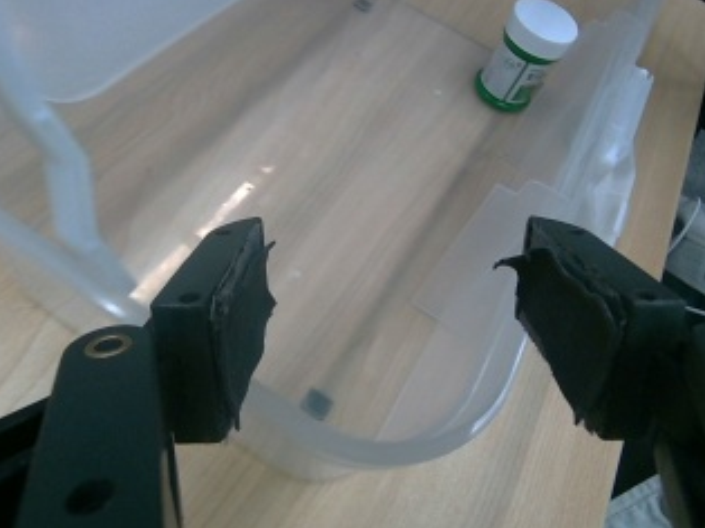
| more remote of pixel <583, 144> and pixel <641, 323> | pixel <583, 144> |
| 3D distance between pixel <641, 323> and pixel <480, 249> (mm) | 186 |
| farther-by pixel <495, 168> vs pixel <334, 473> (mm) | 98 |
